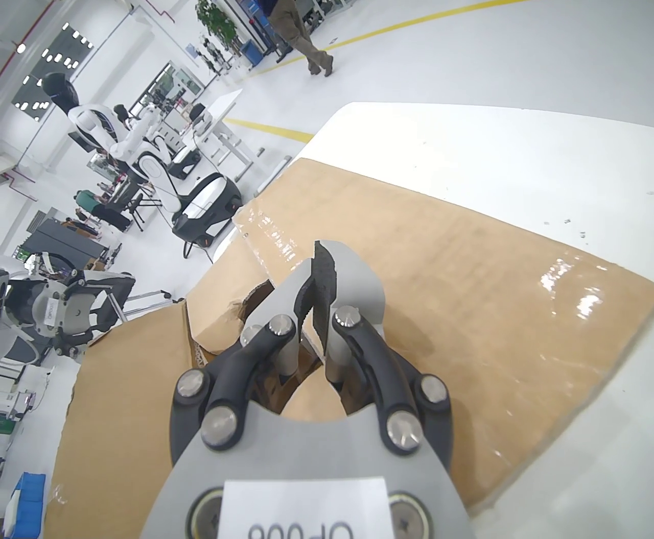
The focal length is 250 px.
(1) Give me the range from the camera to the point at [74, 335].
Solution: I'd say 315 mm.
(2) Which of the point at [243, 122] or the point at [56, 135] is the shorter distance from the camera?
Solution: It looks like the point at [243, 122] is nearer.
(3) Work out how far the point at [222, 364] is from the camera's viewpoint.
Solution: 75 mm.
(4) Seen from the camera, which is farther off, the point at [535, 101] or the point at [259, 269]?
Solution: Probably the point at [535, 101].
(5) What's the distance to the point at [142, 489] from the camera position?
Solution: Its depth is about 155 mm.
